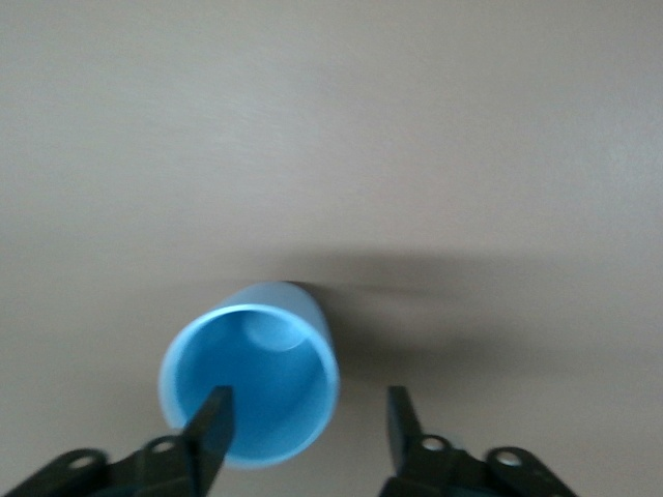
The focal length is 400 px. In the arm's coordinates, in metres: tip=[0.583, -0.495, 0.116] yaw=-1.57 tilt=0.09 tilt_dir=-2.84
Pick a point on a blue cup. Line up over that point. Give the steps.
Blue cup: at (261, 344)
Spot straight below the gripper: (315, 312)
Gap right in the picture ≈ -0.037 m
Gap up in the picture ≈ -0.019 m
Picture right, in the arm's axes = (cos(yaw), sin(yaw)) = (cos(-1.57), sin(-1.57)) = (0.001, -1.000)
Picture up, in the arm's axes = (-sin(yaw), cos(yaw)) = (1.000, 0.001)
Move = gap right · picture right + gap up · picture up = -0.037 · (0.001, -1.000) + (-0.019) · (1.000, 0.001) = (-0.019, 0.037) m
Goal = tip + move = (0.583, -0.495) + (-0.019, 0.037) = (0.564, -0.458) m
Length of the move = √((-0.019)² + 0.037²) = 0.042 m
Already lined up (within 0.02 m)? 0.042 ≥ 0.02, so no
